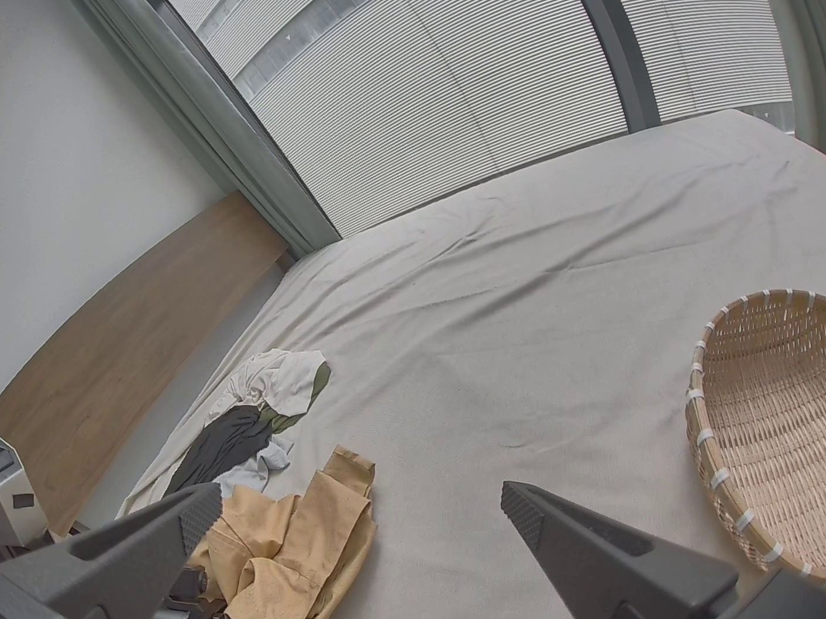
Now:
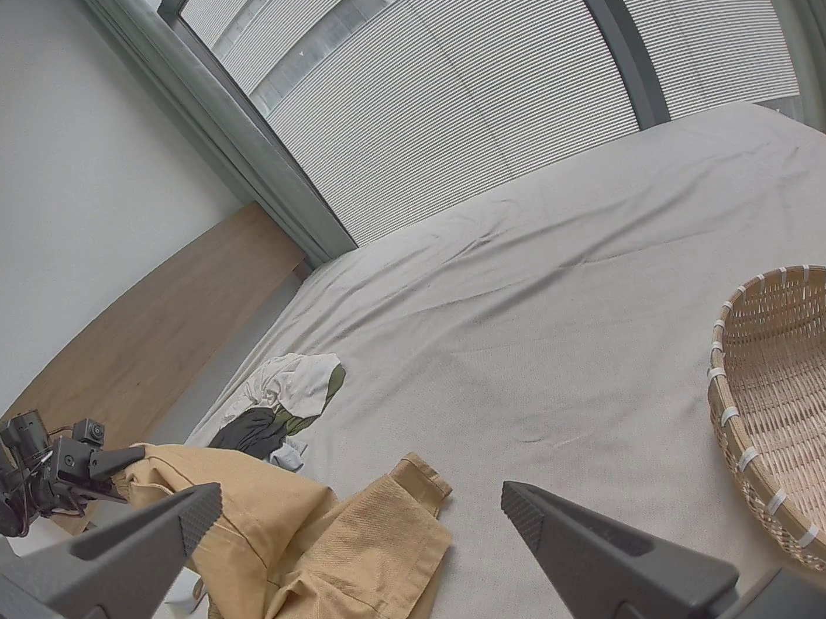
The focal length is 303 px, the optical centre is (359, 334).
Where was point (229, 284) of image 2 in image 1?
[210, 276]
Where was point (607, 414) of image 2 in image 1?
[588, 422]
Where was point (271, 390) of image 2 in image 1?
[255, 387]
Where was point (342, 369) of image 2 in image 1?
[327, 367]
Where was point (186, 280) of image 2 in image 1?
[167, 272]
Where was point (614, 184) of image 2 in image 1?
[601, 188]
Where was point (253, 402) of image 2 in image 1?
[237, 399]
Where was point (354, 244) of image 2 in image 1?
[338, 236]
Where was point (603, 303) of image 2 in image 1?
[587, 311]
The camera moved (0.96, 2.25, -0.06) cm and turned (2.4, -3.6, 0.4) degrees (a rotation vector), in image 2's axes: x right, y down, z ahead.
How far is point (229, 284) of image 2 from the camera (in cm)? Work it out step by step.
Match in image 1: (210, 276)
Lens distortion: too large to triangulate
Depth ≈ 120.0 cm
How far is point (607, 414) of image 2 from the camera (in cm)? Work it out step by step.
Match in image 1: (588, 422)
Lens distortion: too large to triangulate
Depth ≈ 25.2 cm
